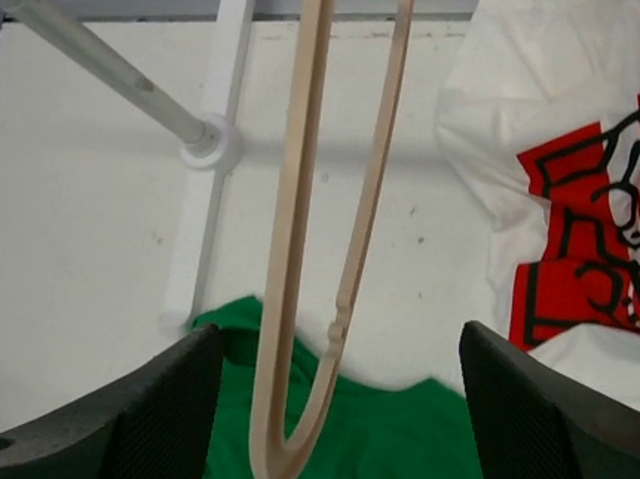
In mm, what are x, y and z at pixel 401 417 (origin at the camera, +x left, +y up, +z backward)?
(-63, -137, -445)

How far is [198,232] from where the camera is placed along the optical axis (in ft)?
1.819

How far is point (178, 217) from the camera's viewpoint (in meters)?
0.588

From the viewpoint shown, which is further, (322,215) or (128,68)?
(322,215)

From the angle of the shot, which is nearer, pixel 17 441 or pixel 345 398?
pixel 17 441

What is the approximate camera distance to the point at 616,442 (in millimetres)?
73

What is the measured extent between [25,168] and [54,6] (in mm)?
355

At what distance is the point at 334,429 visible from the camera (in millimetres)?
453

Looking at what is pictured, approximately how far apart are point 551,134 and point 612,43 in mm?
87

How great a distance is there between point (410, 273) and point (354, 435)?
14.1 cm

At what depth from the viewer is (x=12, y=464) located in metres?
0.065

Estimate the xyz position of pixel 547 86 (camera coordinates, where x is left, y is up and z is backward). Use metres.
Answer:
(-0.187, 0.126, -0.472)

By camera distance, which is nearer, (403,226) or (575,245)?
(575,245)

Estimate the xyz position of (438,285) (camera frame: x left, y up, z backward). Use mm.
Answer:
(-100, -39, -485)

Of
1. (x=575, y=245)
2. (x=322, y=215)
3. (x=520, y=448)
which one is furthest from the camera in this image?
(x=322, y=215)

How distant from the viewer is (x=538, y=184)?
451 mm

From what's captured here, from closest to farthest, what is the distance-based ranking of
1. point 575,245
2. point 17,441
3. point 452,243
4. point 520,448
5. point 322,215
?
1. point 17,441
2. point 520,448
3. point 575,245
4. point 452,243
5. point 322,215

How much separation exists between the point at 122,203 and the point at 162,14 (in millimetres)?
223

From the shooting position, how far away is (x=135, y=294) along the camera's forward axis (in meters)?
0.586

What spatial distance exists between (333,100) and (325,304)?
195 millimetres

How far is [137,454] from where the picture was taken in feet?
0.300

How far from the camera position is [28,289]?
0.633m

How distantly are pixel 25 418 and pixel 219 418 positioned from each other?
0.820 ft
